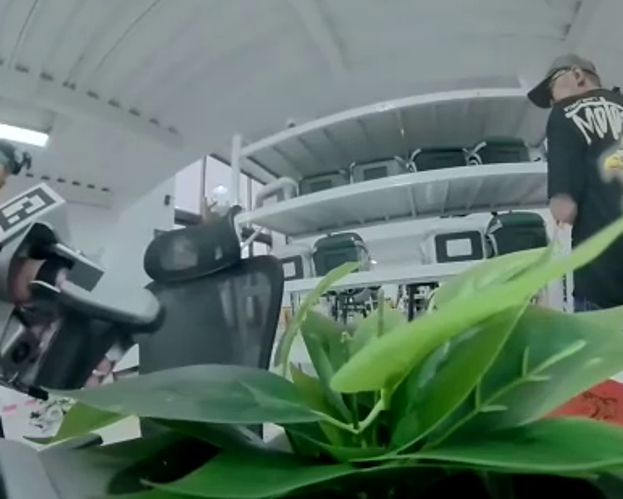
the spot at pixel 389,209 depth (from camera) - 1.50 m
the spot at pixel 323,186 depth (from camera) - 1.44 m
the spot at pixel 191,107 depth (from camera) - 2.40 m
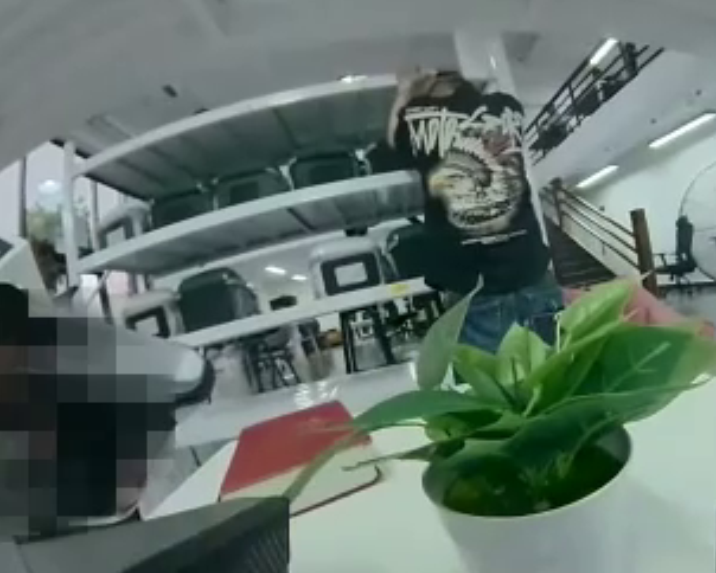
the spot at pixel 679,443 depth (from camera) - 0.23 m
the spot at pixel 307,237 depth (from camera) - 2.10 m
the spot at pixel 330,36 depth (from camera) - 2.34 m
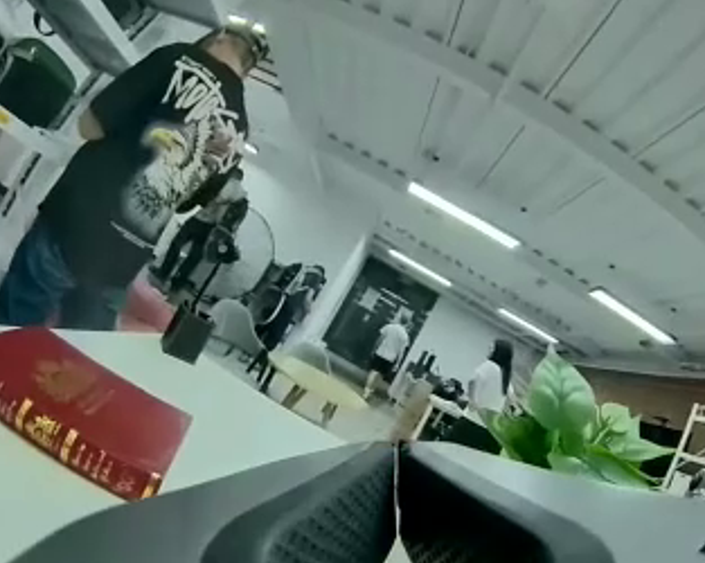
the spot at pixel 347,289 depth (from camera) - 4.85 m
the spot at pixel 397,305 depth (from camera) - 4.83 m
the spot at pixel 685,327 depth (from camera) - 3.26 m
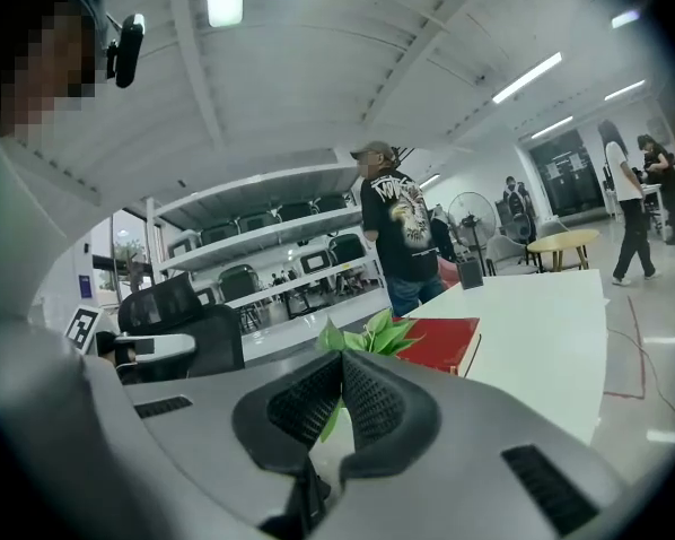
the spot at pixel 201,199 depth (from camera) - 1.06 m
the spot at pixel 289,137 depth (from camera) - 1.85 m
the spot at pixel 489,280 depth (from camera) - 0.62 m
